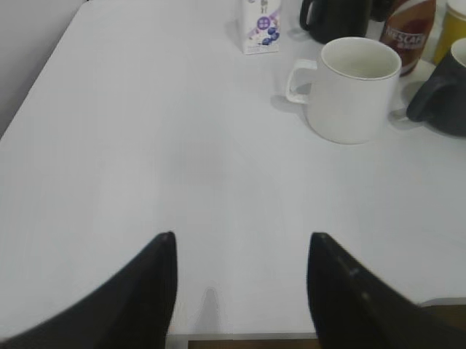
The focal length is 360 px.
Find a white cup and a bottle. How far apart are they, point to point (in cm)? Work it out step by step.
White cup: at (357, 69), depth ≈ 42.0 cm
Bottle: at (410, 22), depth ≈ 44.3 cm
Difference across the image ≈ 9.6 cm
Depth difference = 44.3 − 42.0 = 2.3 cm
Total distance = √(difference across the image² + depth difference²) = √(9.6² + 2.3²) = 9.9 cm
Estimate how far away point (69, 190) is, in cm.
36.9
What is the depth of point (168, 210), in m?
0.351
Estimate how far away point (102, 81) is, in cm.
49.6
